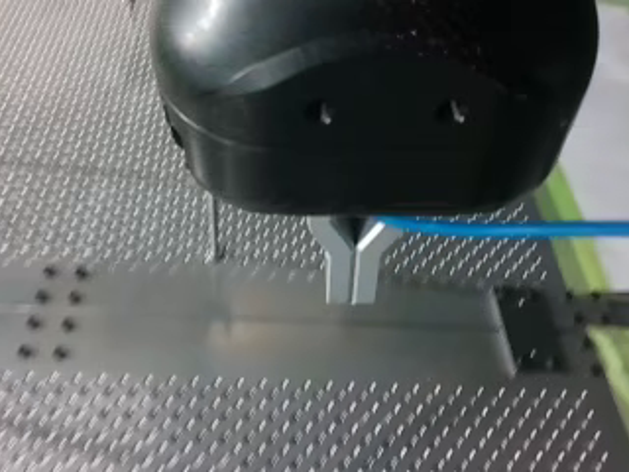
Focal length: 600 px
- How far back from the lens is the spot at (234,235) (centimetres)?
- From the look of it, the spot at (234,235) is 64.0 centimetres from the camera.
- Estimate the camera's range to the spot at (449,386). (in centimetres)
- Seen from the camera, the spot at (449,386) lies at a depth of 55.0 centimetres.
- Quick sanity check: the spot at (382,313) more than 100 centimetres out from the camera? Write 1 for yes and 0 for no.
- 0
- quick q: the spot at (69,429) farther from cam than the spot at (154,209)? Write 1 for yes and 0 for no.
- 0
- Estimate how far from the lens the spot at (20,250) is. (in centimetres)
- From the lens, the spot at (20,250) is about 59.6 centimetres away.
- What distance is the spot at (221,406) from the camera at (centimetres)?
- The photo places the spot at (221,406) at a depth of 51.3 centimetres.
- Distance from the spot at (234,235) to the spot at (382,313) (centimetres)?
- The spot at (382,313) and the spot at (234,235) are 17.8 centimetres apart.
